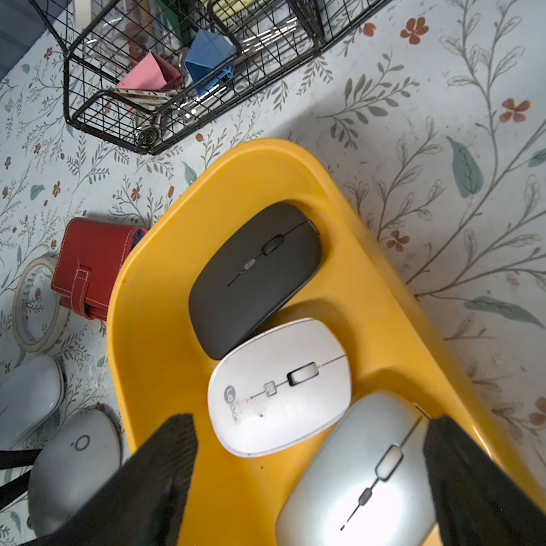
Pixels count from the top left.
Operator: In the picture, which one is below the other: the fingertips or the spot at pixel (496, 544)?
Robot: The spot at pixel (496, 544)
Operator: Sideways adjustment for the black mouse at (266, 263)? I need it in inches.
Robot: Left: 1.2 inches
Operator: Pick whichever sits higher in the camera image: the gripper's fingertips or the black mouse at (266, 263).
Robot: The black mouse at (266, 263)
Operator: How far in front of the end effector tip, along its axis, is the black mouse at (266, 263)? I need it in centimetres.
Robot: ~11.3 centimetres
